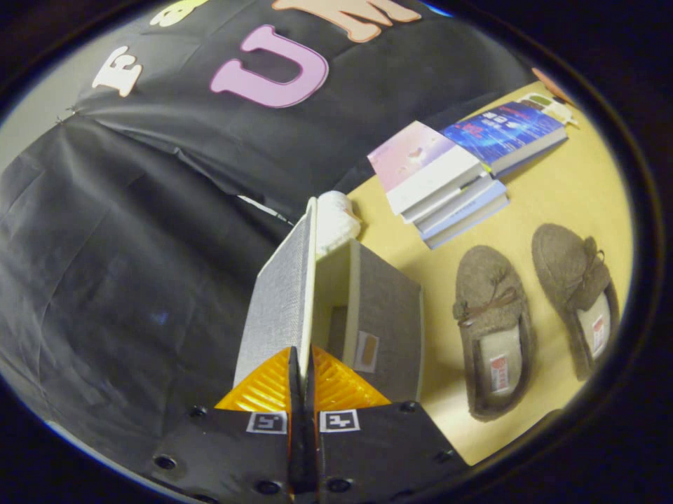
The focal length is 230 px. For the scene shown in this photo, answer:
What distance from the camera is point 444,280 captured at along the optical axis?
1.047ft

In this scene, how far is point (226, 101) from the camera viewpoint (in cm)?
51.2

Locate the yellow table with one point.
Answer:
[556,189]

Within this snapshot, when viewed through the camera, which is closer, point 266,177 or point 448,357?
point 448,357

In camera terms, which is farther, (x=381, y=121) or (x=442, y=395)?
(x=381, y=121)

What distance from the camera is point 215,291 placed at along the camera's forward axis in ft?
1.844

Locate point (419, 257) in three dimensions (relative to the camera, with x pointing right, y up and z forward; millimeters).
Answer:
(143, -11, 378)

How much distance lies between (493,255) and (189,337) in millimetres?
651

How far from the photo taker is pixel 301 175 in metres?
0.754

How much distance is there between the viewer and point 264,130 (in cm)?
61.9

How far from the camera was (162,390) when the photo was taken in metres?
0.340

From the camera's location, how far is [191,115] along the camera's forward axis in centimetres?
51.8

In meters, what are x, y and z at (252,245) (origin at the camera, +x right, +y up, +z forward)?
(-0.281, 0.027, 0.739)

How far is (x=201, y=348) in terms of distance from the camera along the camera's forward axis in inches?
18.43

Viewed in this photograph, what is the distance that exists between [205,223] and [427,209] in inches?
24.90

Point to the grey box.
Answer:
[388,308]

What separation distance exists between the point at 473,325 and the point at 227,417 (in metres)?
0.235

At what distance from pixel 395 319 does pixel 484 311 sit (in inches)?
4.01
